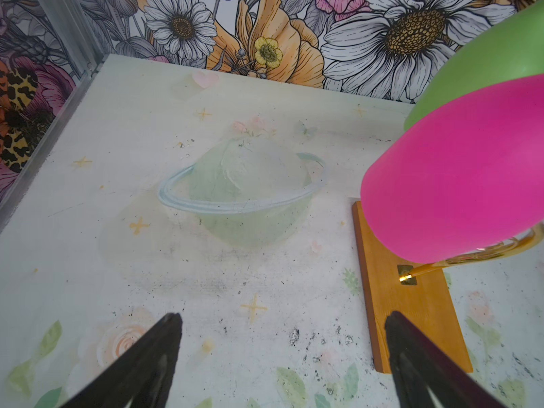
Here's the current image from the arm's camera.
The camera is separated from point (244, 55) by 478mm.
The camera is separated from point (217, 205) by 350mm.
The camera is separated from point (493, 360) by 300mm.
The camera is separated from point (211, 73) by 479mm.
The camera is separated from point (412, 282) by 312mm.
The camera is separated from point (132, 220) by 326mm.
